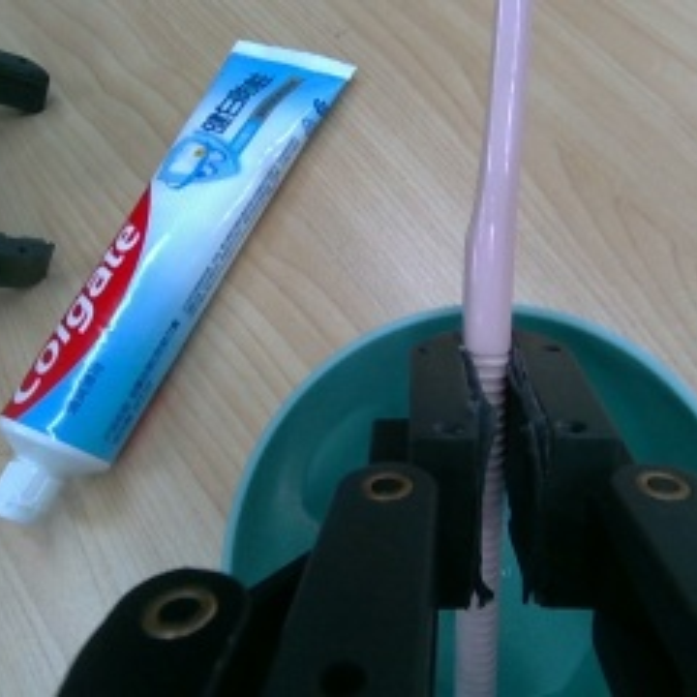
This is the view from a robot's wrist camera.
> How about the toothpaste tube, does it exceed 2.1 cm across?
Yes
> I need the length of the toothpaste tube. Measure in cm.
20.9 cm
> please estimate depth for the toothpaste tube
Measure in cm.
20.7 cm
